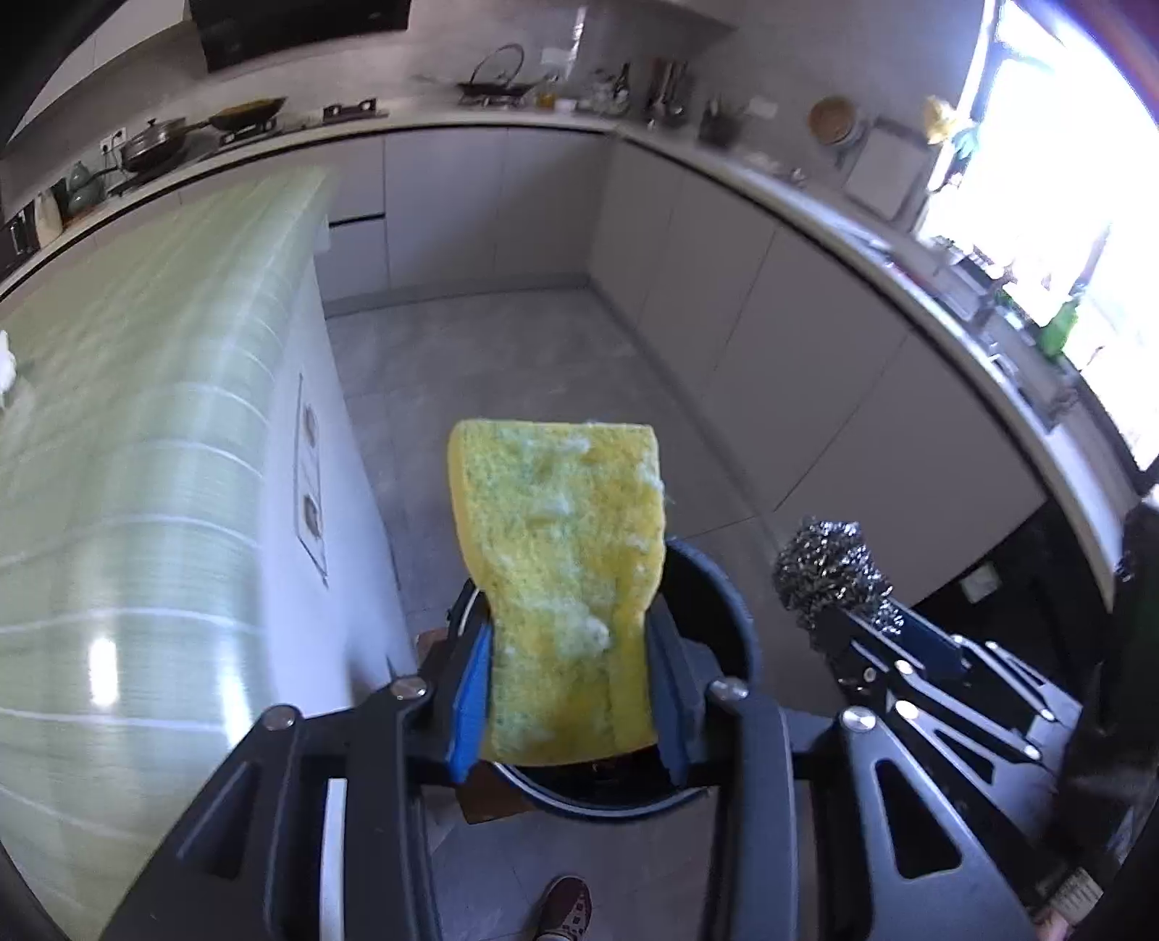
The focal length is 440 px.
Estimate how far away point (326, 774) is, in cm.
6.3
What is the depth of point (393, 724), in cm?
6.6
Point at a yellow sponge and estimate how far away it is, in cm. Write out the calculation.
Position in the image: (557, 507)
Endpoints: (485, 594), (658, 584)
Apparent size = √((658 − 485)² + (594 − 584)²) = 173 px
Actual size ≈ 4.5 cm
Distance = focal length × actual size ÷ apparent size = 440 × 4.5 ÷ 173 = 11.4 cm
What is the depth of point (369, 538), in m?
0.660
